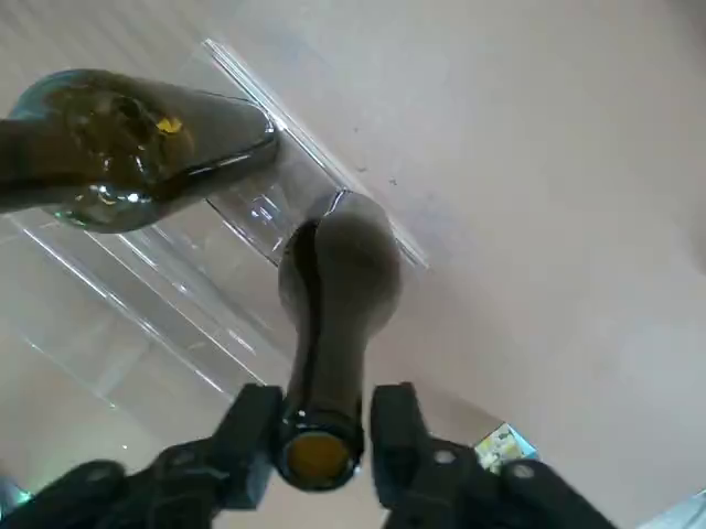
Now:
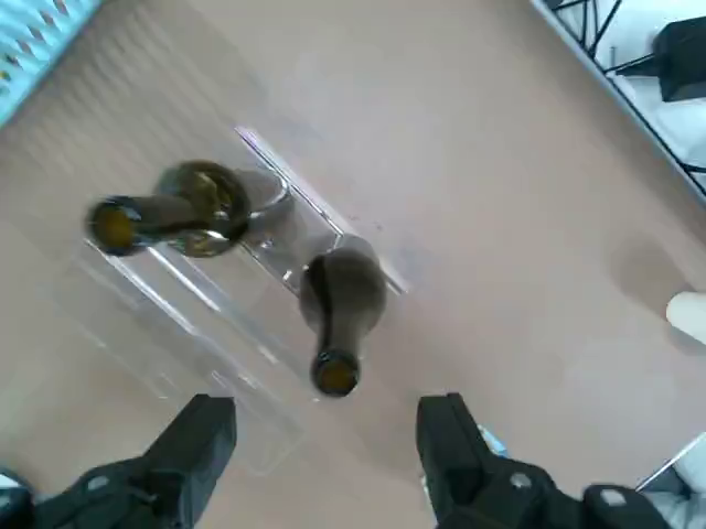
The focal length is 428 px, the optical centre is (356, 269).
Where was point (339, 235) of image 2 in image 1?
[340, 192]
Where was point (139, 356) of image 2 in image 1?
[98, 334]
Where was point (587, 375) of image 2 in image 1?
[643, 373]
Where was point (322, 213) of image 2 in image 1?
[320, 162]
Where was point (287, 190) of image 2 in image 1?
[273, 131]
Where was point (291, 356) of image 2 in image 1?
[281, 339]
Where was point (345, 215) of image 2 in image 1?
[351, 165]
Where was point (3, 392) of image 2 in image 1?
out of view
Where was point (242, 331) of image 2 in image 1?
[220, 307]
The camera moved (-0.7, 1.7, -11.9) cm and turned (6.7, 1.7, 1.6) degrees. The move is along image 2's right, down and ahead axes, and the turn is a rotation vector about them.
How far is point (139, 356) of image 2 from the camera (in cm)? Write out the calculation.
Same point in image 1: (98, 334)
Lens distortion: small
With the camera's turn undone = (98, 334) rotated by (-6.7, -1.7, -1.6) degrees = (76, 396)
Disparity in x = 76 − 139 = -63 px
Pixels from centre = 76 − 356 = -280 px
Depth = (focal length × move right − pixels from centre × move ahead) / disparity = (428 × (-0.7) − (-280) × (-11.9)) / (-63) = (-299.6 − 3332) / (-63) = -3631.6 / (-63) = 57.6 cm
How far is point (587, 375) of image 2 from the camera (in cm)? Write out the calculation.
Same point in image 1: (643, 373)
Lens distortion: small
With the camera's turn undone = (643, 373) rotated by (-6.7, -1.7, -1.6) degrees = (638, 417)
Disparity in x = 638 − 587 = 51 px
Pixels from centre = 638 − 356 = 282 px
Depth = (focal length × move right − pixels from centre × move ahead) / disparity = (428 × (-0.7) − 282 × (-11.9)) / 51 = (-299.6 − (-3355.8)) / 51 = 3056.2 / 51 = 59.9 cm
